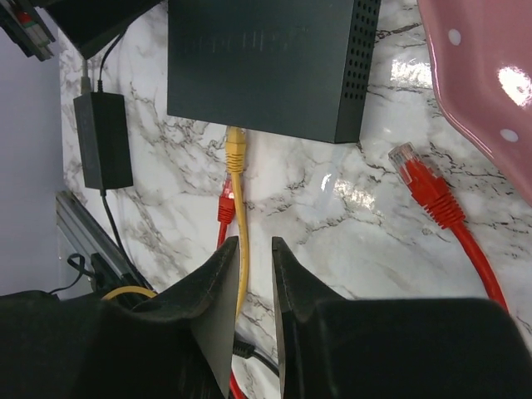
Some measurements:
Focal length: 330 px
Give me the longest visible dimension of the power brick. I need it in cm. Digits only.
10
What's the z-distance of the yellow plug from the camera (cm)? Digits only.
22
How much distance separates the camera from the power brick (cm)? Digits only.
35
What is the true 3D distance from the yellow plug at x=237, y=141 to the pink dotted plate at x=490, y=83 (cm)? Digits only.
15
